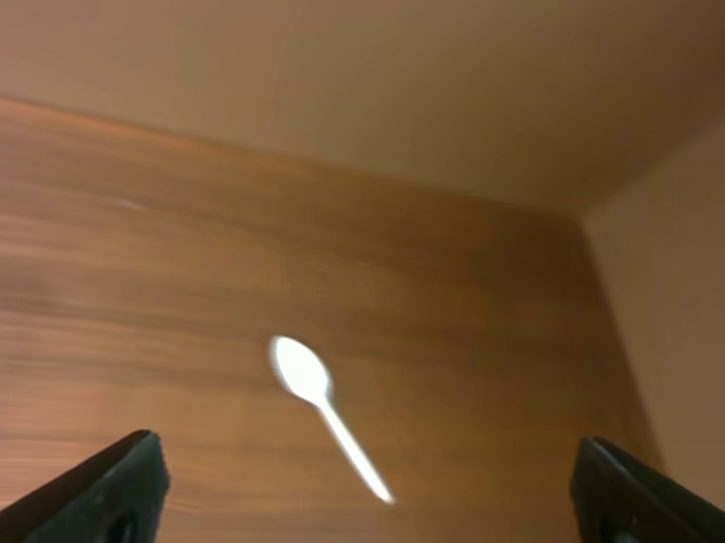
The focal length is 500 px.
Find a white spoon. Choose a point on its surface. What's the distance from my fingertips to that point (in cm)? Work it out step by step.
Where the fingertips would meet: pixel (366, 457), depth: about 9.5 cm
White spoon: pixel (301, 370), depth: about 47.1 cm
Ahead = object depth - fingertip depth = 47.1 - 9.5 = 37.6 cm
Right of the fingertips: about -6.2 cm
Down from the fingertips: about 5.6 cm
Straight-line distance = sqrt(ahead^2 + right^2 + down^2) = sqrt(37.6^2 + (-6.2)^2 + 5.6^2) = 38.5 cm
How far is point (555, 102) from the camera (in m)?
0.55
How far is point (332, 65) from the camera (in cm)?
48.8
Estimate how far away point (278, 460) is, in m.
0.42
